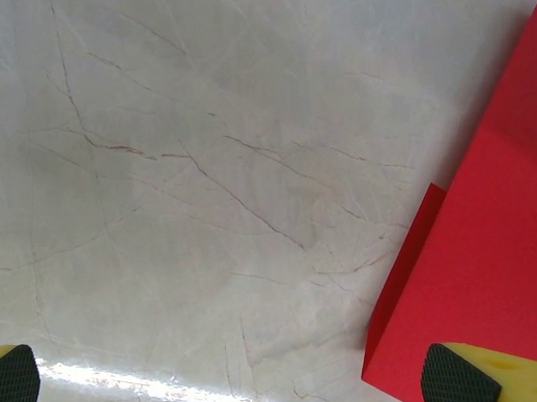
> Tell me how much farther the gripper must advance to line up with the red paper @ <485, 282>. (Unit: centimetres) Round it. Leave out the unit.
7
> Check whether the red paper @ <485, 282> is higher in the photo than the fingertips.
yep
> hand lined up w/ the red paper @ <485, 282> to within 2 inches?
nope
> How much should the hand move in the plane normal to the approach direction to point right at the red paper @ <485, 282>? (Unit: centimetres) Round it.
right 11 / down 3
